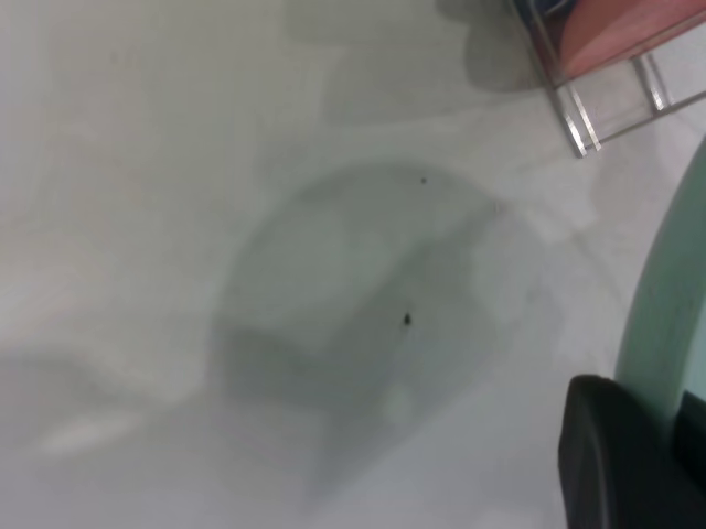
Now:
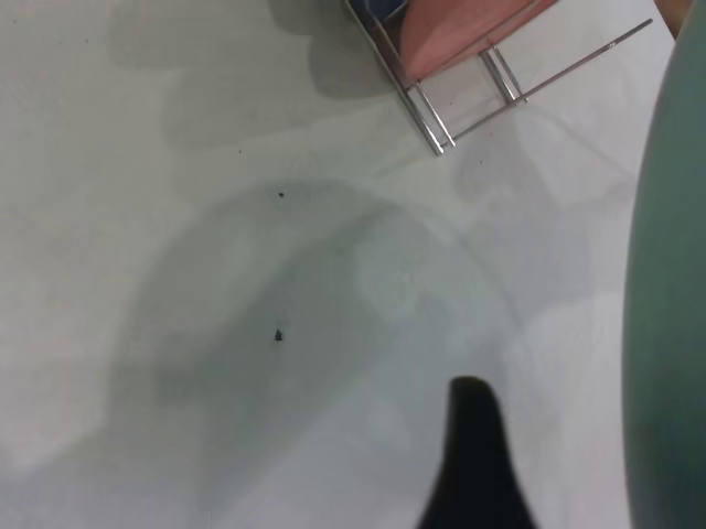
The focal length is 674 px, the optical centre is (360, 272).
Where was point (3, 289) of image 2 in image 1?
[169, 240]
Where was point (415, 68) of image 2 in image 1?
[571, 66]
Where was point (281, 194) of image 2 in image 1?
[423, 180]
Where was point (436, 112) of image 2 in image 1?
[584, 113]
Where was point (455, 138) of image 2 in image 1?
[600, 141]
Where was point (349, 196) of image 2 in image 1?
[486, 190]
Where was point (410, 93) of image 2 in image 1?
[560, 91]
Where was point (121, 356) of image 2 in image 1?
[264, 318]
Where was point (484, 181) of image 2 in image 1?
[622, 190]
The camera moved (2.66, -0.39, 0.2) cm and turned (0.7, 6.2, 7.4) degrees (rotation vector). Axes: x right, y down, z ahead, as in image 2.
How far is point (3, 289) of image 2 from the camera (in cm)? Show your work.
Match in image 1: (169, 240)
Lens distortion: small
Corrected for the turn = (169, 240) rotated by (-0.7, -6.2, -7.4) degrees = (86, 278)
Disparity in x = 86 − 3 = 83 px
Pixels from centre = 86 − 360 = -274 px
Depth = (focal length × move right − pixels from centre × move ahead) / disparity = (674 × 2.66 − (-274) × 0.2) / 83 = (1792.84 − (-54.8)) / 83 = 1847.64 / 83 = 22.3 cm
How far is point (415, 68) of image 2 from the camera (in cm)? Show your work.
Match in image 1: (571, 66)
Lens distortion: small
Corrected for the turn = (571, 66) rotated by (-0.7, -6.2, -7.4) degrees = (466, 60)
Disparity in x = 466 − 415 = 51 px
Pixels from centre = 466 − 360 = 106 px
Depth = (focal length × move right − pixels from centre × move ahead) / disparity = (674 × 2.66 − 106 × 0.2) / 51 = (1792.84 − 21.2) / 51 = 1771.64 / 51 = 34.7 cm
